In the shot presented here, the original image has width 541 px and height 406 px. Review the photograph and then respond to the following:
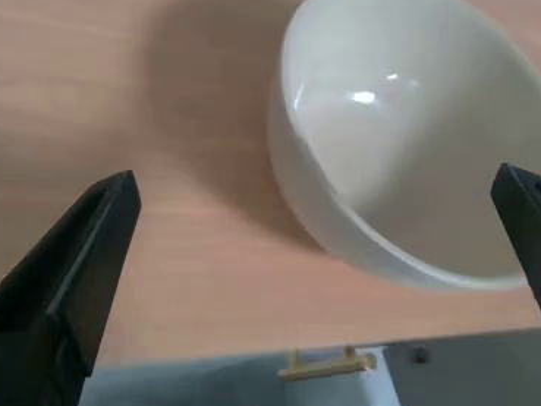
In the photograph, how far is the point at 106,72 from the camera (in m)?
0.216

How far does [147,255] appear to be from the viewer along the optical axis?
0.618ft

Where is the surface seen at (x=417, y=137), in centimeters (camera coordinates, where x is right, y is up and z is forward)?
(7.8, 3.5, 25.1)

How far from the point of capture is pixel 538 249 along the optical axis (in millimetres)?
106

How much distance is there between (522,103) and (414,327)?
0.122m

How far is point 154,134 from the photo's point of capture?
0.212 meters

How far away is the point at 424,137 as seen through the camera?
0.250 meters

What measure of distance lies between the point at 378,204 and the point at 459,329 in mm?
73

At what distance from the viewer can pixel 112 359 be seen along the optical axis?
0.168 meters

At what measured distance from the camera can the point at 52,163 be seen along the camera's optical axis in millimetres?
189

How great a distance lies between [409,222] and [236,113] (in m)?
0.101

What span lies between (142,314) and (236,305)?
37mm

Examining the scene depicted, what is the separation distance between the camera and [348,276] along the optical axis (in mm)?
220

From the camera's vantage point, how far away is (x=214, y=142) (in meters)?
0.222

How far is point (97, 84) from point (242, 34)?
8.5cm

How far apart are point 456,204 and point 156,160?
0.143m

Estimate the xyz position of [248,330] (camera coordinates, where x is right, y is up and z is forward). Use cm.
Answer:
(-0.9, -5.1, 19.2)

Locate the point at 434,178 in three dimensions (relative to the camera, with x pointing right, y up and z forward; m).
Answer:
(0.084, 0.013, 0.243)
